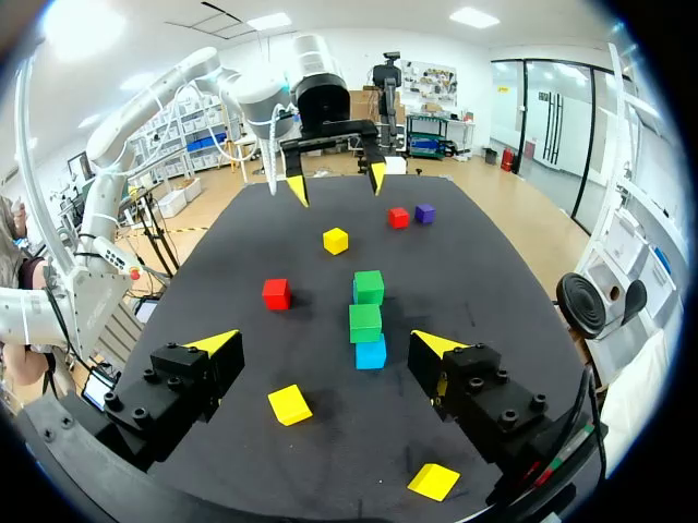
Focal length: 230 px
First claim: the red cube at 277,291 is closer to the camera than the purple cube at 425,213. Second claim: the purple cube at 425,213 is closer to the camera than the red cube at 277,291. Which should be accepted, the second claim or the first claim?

The first claim

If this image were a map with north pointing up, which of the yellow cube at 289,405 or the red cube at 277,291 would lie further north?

The red cube

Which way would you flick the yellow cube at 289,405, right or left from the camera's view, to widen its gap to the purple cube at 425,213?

Left

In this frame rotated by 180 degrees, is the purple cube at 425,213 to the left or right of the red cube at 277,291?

Left

